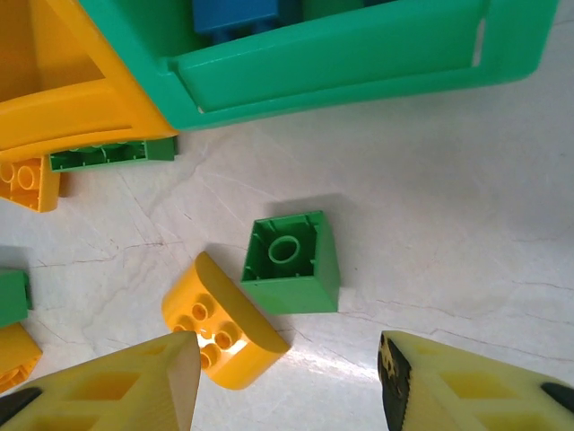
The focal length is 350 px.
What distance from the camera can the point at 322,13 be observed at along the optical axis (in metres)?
0.139

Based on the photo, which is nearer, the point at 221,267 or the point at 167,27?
the point at 167,27

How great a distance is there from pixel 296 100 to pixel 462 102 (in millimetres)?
63

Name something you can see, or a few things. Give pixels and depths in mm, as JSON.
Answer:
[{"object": "small green brick", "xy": [291, 262], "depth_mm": 136}, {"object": "curved yellow brick", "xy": [222, 324], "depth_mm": 155}, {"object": "flat green brick", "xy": [112, 155], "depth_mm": 168}]

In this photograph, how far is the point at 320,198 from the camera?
153mm

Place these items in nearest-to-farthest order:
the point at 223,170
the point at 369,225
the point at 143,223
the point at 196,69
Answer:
the point at 196,69 < the point at 369,225 < the point at 223,170 < the point at 143,223

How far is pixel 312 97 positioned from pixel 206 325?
0.350 ft

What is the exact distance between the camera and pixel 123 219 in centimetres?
19.5

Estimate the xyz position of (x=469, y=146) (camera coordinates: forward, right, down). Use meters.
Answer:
(0.130, 0.069, -0.026)

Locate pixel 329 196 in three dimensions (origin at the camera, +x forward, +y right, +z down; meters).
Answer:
(0.151, 0.020, -0.009)

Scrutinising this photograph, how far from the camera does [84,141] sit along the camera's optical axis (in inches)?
6.07

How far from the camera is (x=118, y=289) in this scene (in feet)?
0.665

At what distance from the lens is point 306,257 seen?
138mm

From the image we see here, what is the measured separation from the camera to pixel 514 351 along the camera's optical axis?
0.433 ft

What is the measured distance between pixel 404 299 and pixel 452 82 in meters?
0.085

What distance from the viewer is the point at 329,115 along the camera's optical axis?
0.147 metres

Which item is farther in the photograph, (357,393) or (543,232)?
(357,393)

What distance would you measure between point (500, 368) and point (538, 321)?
0.079 meters
